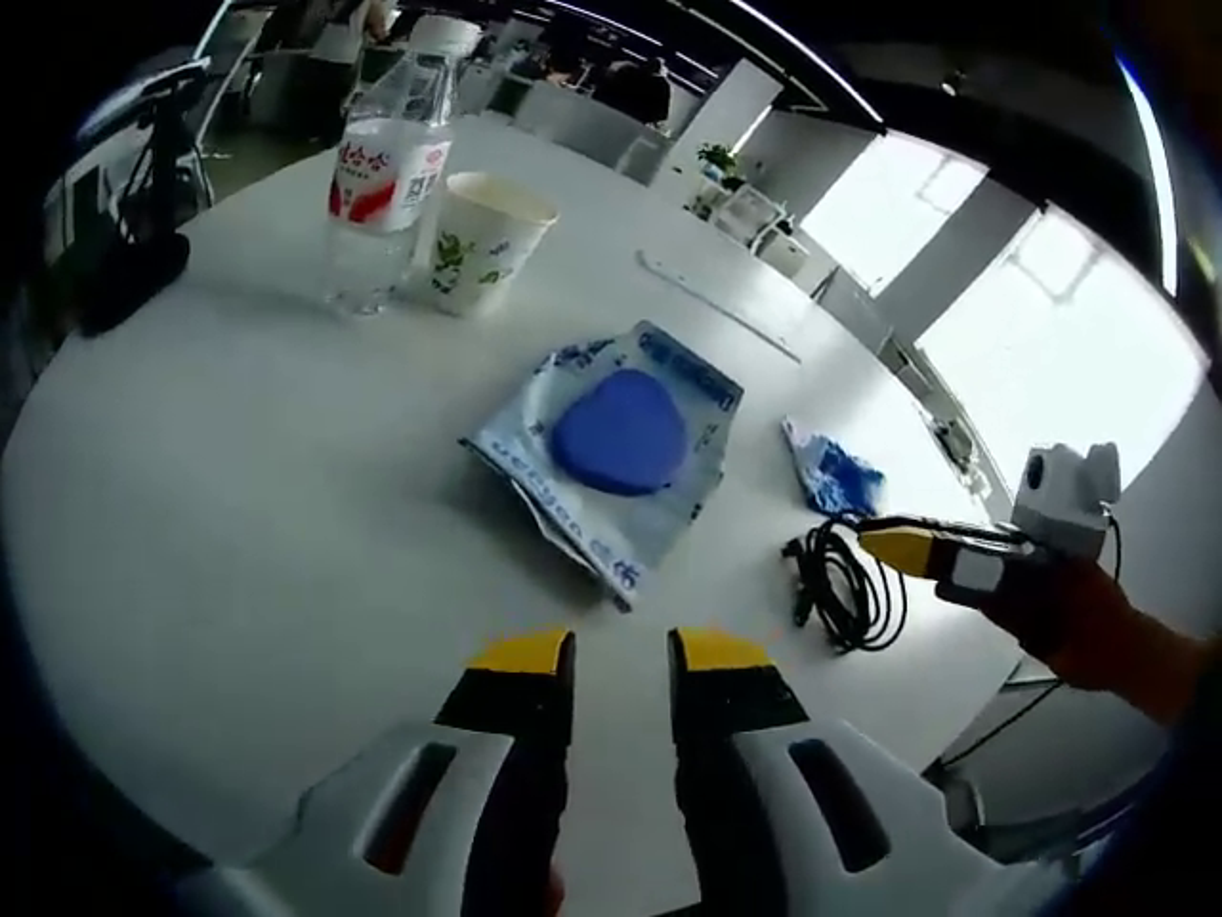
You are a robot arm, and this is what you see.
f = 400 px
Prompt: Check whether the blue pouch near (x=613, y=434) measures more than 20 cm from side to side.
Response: no

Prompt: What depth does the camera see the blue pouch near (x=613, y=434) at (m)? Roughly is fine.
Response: 0.23 m

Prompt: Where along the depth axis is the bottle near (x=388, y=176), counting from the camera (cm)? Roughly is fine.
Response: 13 cm

